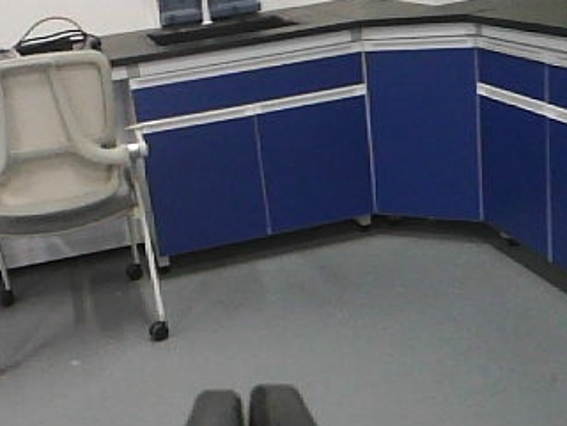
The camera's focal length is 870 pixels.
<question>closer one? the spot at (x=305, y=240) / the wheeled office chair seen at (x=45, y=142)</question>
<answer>the wheeled office chair seen at (x=45, y=142)</answer>
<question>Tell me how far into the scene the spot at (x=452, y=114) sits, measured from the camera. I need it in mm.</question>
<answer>2760mm</answer>
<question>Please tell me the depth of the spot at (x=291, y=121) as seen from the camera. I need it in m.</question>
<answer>2.85m</answer>
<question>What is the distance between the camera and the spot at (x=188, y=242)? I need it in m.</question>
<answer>2.87m</answer>
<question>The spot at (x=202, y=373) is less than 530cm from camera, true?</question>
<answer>yes</answer>
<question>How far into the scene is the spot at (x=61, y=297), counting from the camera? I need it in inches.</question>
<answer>110in</answer>
